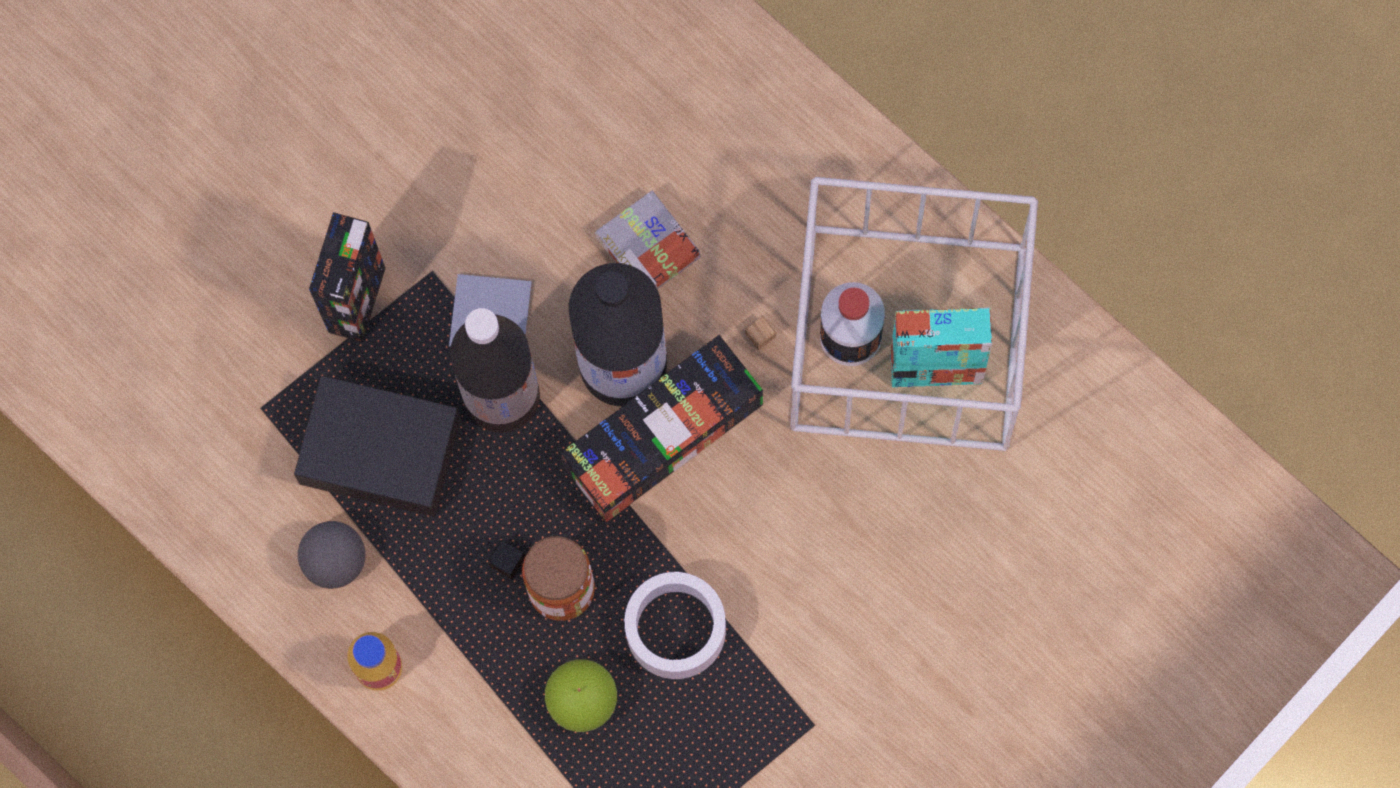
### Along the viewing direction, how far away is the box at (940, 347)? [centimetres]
384cm

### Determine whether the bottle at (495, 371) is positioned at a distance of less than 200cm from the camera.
nope

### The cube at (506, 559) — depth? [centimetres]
394cm

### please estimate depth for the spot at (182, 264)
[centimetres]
404cm

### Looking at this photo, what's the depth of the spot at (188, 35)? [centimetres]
409cm

